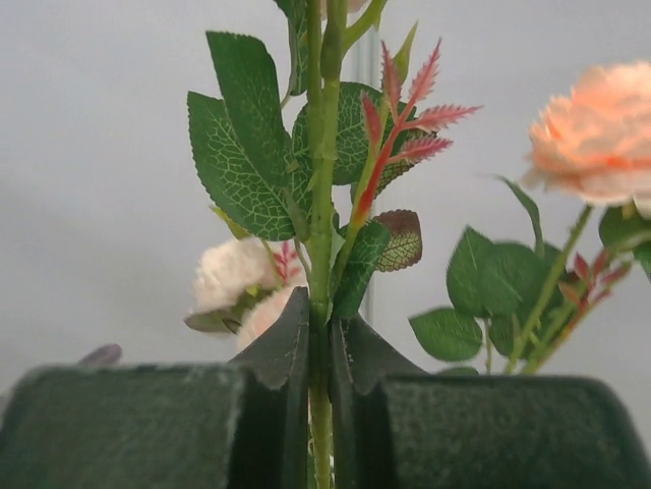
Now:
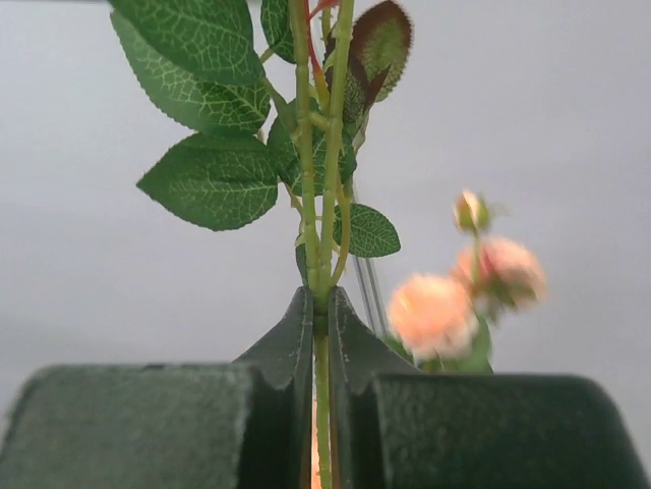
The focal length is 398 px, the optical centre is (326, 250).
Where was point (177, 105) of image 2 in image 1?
moved
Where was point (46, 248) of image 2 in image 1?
out of view
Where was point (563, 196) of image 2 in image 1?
out of view
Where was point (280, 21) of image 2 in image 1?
moved
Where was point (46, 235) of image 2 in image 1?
out of view
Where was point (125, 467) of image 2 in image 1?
on the gripper
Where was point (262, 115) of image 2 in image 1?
moved
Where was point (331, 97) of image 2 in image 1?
moved
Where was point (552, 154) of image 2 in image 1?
out of view
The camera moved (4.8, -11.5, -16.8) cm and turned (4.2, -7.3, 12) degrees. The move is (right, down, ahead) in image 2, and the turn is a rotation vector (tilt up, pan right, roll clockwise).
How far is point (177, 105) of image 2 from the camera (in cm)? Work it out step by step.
Match in image 1: it moved, so can't triangulate
Depth: about 11.5 cm
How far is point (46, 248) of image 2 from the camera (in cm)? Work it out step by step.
Match in image 1: out of view, so can't triangulate
Depth: about 53.5 cm
